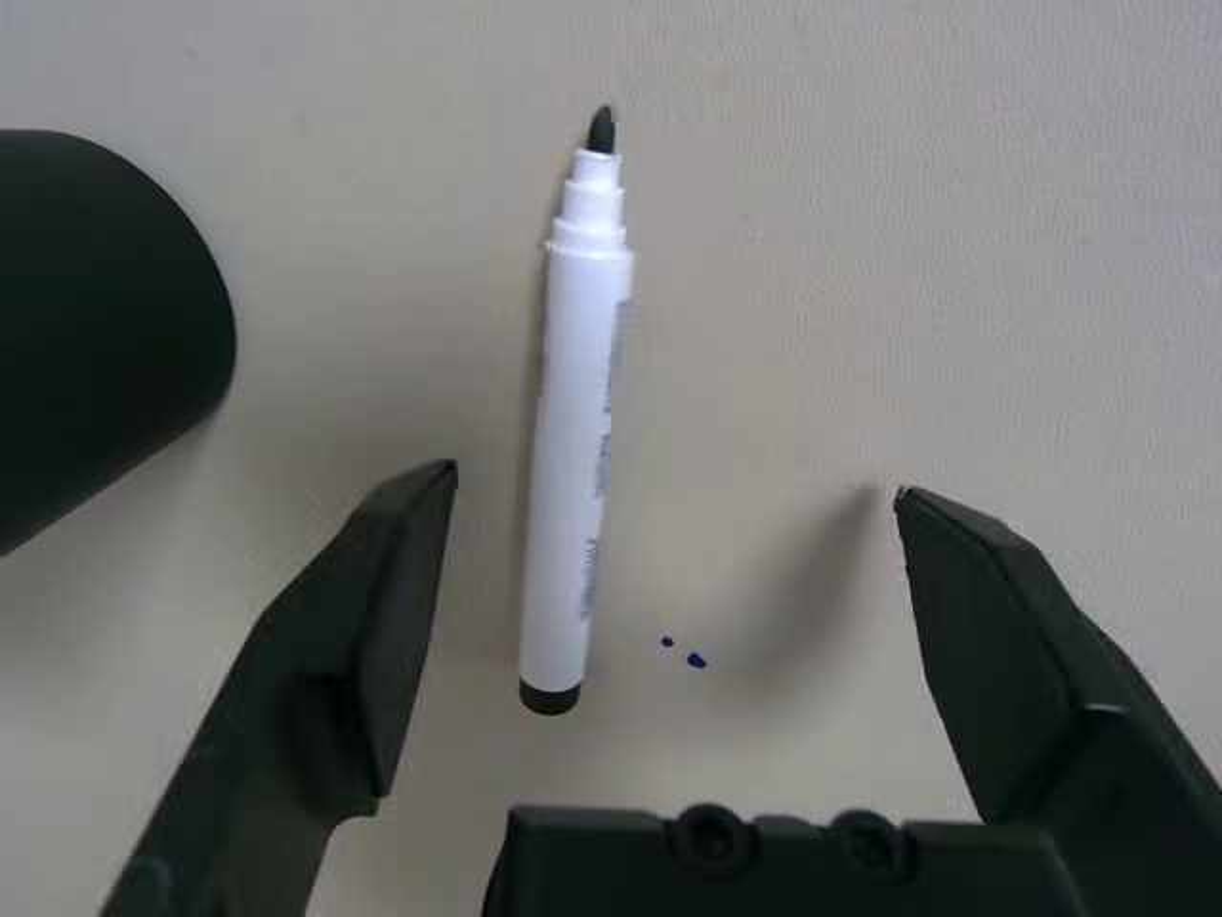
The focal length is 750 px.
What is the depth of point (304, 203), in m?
0.136
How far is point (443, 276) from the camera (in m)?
0.136
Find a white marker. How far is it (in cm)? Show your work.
Position in the image: (587, 249)
Endpoints: (538, 408), (610, 413)
Apparent size = √((610 − 538)² + (413 − 408)²) = 72 px
Actual size ≈ 1.3 cm
Depth = focal length × actual size ÷ apparent size = 750 × 1.3 ÷ 72 = 13.5 cm
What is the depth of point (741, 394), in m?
0.134
